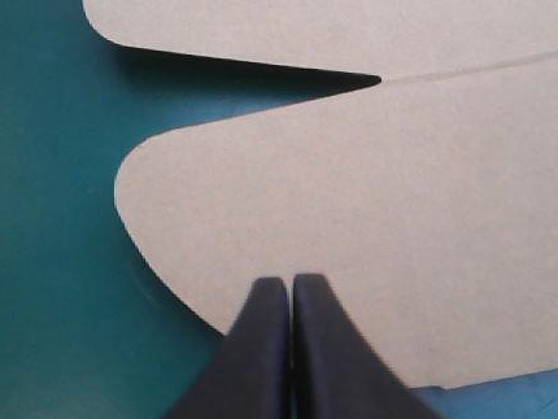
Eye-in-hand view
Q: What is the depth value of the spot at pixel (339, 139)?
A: 21.8 cm
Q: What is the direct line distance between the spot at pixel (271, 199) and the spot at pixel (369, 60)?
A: 6.4 cm
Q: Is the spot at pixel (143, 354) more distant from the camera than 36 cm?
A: no
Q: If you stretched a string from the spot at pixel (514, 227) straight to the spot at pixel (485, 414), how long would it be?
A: 5.8 cm
